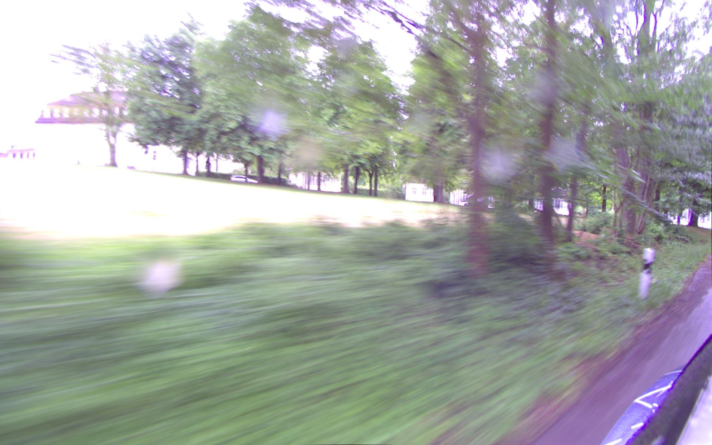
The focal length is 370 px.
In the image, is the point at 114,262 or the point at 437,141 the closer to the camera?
the point at 114,262

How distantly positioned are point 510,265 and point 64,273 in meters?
7.03

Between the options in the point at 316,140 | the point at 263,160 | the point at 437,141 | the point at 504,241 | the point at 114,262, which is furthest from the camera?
the point at 263,160

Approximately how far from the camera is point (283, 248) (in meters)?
5.59

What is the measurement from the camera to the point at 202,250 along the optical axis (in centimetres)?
509

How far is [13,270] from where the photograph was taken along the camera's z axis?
3.69m

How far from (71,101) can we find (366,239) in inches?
199

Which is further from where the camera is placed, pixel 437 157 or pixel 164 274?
pixel 437 157

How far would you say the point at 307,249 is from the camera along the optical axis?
601 cm

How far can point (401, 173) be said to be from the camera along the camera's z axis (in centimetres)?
1327

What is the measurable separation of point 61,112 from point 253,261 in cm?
393

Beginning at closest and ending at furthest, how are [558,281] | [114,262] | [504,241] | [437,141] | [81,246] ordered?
[114,262], [81,246], [558,281], [504,241], [437,141]

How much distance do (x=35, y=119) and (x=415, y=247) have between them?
89897mm

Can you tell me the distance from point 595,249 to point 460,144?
21442mm

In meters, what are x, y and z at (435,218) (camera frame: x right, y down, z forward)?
(2.16, 0.02, 9.41)

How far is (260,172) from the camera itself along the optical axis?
38.5m

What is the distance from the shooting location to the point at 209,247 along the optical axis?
5172mm

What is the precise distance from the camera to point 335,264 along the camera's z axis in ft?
17.2

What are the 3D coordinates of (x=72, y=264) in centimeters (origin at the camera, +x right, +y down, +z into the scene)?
(-315, 50, 415)

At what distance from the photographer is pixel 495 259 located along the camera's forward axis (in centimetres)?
744

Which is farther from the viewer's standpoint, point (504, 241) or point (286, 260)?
point (504, 241)

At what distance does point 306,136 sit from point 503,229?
5.01 metres

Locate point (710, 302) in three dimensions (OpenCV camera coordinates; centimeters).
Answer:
(665, 150, 681)
